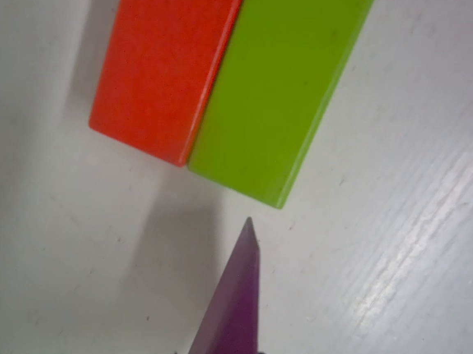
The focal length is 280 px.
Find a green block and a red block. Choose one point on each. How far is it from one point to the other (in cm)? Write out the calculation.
Green block: at (281, 83), depth ≈ 7.0 cm
Red block: at (165, 62), depth ≈ 7.2 cm
Difference in the image plane ≈ 3.0 cm
Depth difference = 7.2 − 7.0 = 0.2 cm
Straight-line distance = √(difference in the image plane² + depth difference²) = √(3.0² + 0.2²) = 3.0 cm
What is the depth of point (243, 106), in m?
0.07
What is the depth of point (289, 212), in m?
0.11
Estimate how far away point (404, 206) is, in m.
0.10
